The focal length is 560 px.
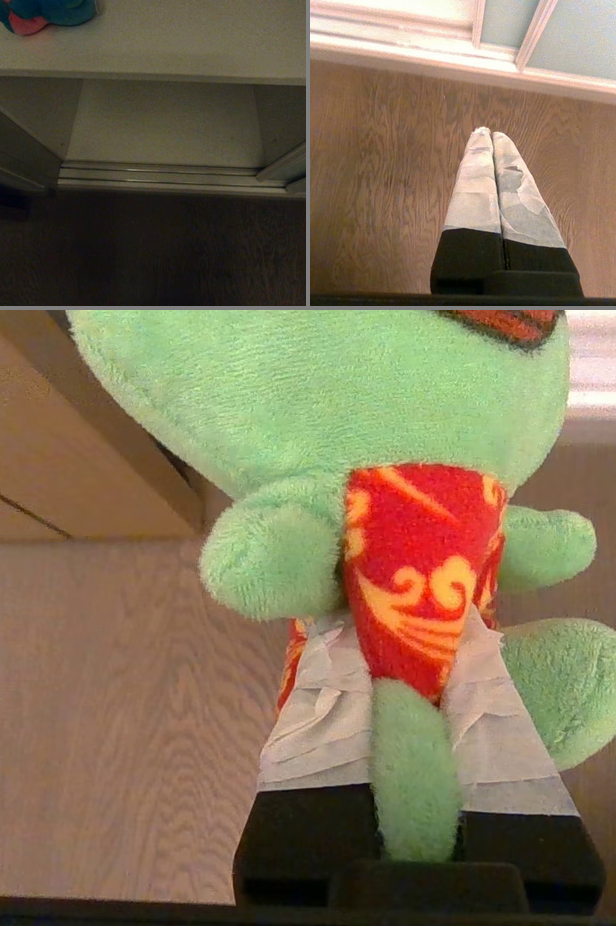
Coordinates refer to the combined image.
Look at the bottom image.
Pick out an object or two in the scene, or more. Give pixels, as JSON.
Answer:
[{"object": "green frog", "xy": [323, 387]}]

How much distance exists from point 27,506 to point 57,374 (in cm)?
22.8

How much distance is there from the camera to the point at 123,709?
64.0cm

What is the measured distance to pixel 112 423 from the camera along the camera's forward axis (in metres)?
0.425

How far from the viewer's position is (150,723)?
0.634 metres

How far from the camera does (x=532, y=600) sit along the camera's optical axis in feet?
1.925

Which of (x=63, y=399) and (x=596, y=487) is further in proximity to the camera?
(x=596, y=487)

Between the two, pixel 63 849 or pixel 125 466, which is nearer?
pixel 125 466

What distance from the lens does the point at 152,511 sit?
0.561m

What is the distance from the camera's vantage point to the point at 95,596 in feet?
2.182

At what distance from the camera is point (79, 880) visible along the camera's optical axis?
620mm

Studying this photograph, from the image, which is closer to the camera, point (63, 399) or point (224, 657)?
point (63, 399)

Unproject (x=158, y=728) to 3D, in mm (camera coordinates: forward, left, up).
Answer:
(632, 167, -125)

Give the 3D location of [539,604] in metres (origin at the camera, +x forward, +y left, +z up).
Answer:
(0.591, -0.254, 0.014)

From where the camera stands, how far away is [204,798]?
0.614 m

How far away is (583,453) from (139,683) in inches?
22.82

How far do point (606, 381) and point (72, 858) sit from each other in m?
0.781

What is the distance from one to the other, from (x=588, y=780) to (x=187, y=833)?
439 millimetres
